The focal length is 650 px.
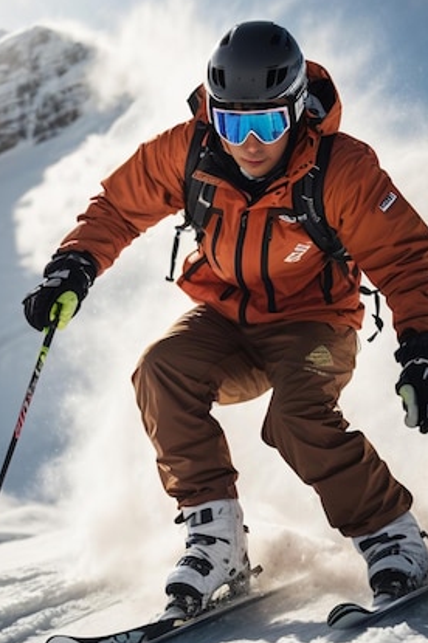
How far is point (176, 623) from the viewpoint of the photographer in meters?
2.29

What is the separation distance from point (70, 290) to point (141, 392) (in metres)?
0.66

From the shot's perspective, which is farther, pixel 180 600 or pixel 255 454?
pixel 255 454

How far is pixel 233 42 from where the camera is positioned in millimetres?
2776

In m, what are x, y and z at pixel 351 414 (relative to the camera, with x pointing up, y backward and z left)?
(-0.70, -4.86, -1.03)

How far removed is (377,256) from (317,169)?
0.44m

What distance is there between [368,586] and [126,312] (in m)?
26.8

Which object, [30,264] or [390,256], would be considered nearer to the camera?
[390,256]

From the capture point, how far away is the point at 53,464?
1069 inches

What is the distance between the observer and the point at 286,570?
2.85m

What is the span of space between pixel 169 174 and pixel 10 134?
242 feet

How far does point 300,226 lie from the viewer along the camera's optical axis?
2.79 metres

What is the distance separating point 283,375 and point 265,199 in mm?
739

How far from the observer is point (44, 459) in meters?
27.3

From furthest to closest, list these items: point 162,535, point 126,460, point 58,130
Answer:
point 58,130 → point 126,460 → point 162,535

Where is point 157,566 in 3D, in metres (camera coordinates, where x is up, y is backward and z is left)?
(-1.24, -3.31, 0.29)

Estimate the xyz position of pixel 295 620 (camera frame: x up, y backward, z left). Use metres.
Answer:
(-1.01, -2.19, -0.28)

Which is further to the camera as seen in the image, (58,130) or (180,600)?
(58,130)

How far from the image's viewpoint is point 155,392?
9.03 feet

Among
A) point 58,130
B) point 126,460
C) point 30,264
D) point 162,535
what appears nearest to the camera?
point 162,535

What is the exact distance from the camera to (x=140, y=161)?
3201mm

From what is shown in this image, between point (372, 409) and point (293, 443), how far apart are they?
2448mm

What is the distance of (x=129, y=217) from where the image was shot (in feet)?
11.0
